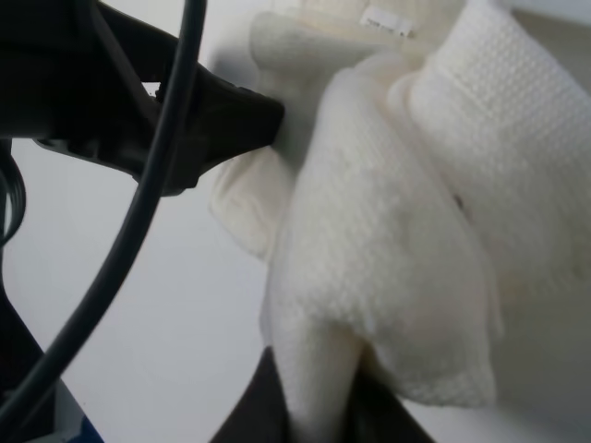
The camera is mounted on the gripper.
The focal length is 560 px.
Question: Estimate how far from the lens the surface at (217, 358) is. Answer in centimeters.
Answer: It's roughly 31.4 centimeters from the lens.

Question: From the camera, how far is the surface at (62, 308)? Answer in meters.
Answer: I'd say 0.457 meters.

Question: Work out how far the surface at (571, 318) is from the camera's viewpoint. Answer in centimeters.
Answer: It's roughly 17.7 centimeters from the lens.

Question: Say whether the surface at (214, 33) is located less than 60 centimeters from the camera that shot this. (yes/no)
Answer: yes

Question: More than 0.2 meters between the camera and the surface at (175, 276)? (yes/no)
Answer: yes

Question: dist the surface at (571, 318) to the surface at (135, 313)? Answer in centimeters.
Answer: roughly 27.6 centimeters

